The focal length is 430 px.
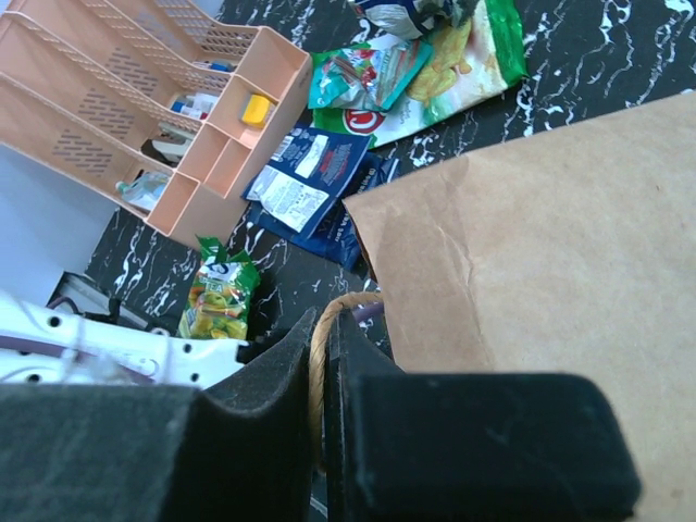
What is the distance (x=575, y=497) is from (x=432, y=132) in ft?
1.722

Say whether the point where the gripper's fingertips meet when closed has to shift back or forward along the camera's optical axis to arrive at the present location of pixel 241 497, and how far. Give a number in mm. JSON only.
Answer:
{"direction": "back", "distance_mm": 114}

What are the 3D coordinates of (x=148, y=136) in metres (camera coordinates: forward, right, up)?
(0.762, -0.360, 0.231)

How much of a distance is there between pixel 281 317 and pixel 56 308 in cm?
53.4

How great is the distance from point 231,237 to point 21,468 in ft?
2.012

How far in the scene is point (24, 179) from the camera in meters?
0.703

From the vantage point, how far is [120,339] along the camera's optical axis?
27.8 centimetres

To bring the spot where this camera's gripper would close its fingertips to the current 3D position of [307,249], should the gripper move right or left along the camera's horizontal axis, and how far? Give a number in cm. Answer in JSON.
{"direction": "left", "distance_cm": 4.4}

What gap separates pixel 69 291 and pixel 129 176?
244mm

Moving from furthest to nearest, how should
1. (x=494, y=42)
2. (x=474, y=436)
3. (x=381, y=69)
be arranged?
(x=381, y=69) → (x=494, y=42) → (x=474, y=436)

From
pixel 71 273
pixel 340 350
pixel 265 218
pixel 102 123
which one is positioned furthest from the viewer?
pixel 71 273

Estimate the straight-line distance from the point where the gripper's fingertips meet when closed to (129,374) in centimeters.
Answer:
19.5

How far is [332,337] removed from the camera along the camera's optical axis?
108 mm

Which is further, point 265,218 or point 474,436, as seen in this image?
point 265,218

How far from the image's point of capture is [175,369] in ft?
0.973

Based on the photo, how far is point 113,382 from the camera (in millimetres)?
272

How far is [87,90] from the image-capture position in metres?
0.680

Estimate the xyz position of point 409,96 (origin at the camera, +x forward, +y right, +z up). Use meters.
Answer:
(0.537, 0.076, 0.213)

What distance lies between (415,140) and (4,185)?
0.659m

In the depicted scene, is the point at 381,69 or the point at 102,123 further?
the point at 102,123

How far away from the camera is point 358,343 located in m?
0.103

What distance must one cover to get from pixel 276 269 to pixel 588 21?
462 millimetres

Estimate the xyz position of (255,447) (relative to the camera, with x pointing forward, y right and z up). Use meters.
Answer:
(0.040, -0.009, -0.017)

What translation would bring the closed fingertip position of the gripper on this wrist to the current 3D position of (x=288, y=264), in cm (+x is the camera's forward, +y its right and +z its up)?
(40.5, -7.0, 1.7)

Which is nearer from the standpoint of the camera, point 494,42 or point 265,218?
point 494,42

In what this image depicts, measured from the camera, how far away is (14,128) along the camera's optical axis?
0.626 meters

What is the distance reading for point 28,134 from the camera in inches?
25.28
